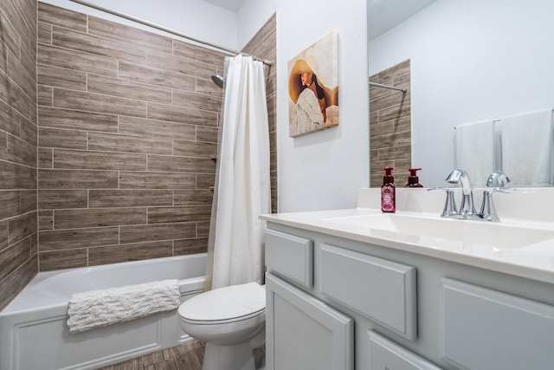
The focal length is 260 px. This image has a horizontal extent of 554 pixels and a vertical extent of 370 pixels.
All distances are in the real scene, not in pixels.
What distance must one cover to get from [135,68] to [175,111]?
1.39ft

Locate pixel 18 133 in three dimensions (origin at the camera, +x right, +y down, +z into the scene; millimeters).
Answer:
(-1454, -287, 1448)

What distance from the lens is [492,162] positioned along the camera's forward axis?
0.83 m

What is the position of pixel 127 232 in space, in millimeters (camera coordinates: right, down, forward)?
(-1178, 376, 2031)

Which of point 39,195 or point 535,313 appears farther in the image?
point 39,195

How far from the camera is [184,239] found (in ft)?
7.37

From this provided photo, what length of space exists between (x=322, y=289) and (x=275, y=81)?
62.6 inches

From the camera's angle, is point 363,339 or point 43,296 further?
point 43,296

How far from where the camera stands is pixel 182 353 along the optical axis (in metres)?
1.56

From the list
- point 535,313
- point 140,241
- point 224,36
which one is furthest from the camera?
point 224,36

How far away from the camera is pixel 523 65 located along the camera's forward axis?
75cm

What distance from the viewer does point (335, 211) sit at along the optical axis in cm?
110

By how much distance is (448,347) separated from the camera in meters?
0.41

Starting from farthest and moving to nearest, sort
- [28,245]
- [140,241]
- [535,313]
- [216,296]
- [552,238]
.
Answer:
[140,241] > [28,245] > [216,296] > [552,238] > [535,313]

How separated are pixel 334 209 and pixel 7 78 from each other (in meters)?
1.81

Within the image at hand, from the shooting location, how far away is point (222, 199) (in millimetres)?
1681

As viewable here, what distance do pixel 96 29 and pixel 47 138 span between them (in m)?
0.89

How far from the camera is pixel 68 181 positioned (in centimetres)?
185

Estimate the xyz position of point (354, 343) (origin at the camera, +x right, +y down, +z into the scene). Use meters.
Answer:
(0.18, 0.36, 0.59)

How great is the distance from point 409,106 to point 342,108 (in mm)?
333

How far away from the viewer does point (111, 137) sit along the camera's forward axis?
1.98 metres

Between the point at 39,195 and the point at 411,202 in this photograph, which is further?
the point at 39,195

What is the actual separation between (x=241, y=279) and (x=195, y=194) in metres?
0.97
